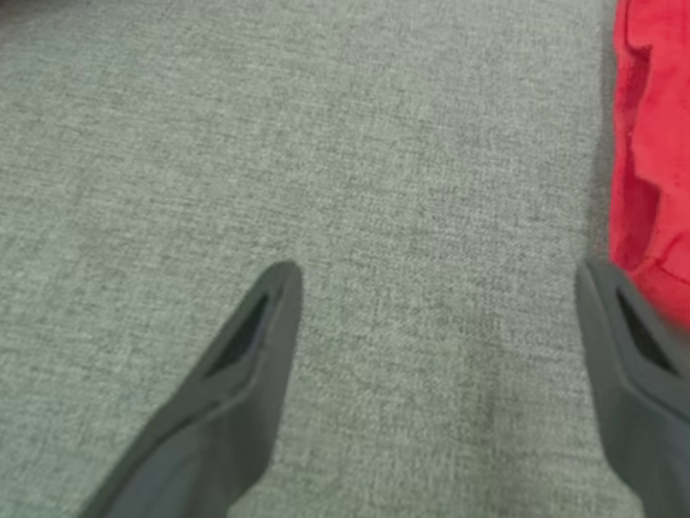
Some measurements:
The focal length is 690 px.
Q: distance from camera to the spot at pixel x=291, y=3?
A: 21.3 centimetres
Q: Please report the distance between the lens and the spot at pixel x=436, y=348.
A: 13.9 centimetres
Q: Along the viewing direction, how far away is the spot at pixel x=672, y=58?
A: 17.8 centimetres
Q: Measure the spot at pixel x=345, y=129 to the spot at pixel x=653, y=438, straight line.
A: 12.1 centimetres
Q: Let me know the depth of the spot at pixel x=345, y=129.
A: 17.7 centimetres
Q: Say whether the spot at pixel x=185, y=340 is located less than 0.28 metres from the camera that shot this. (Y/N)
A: Y
